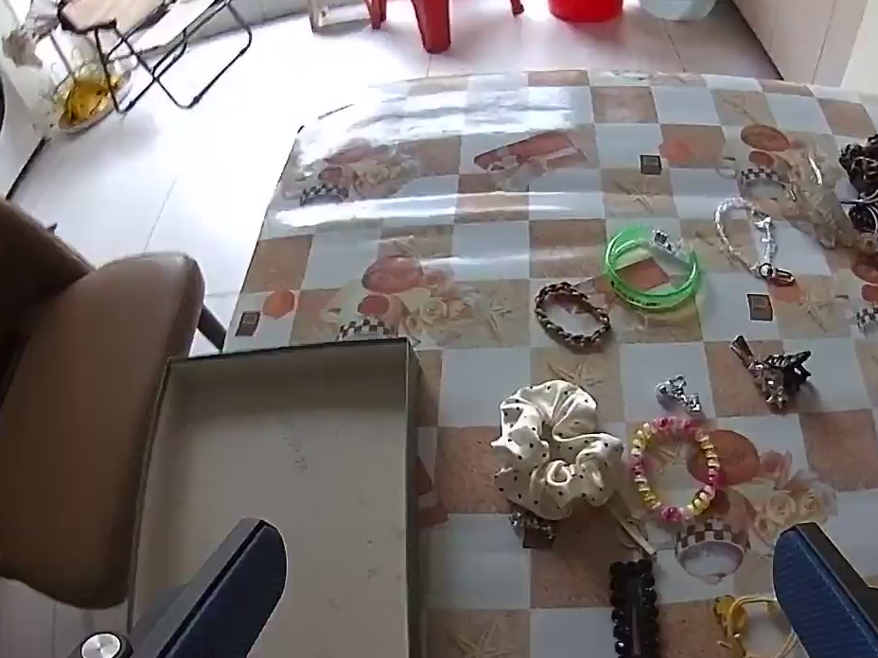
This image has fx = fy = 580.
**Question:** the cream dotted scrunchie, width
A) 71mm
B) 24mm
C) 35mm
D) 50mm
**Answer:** A

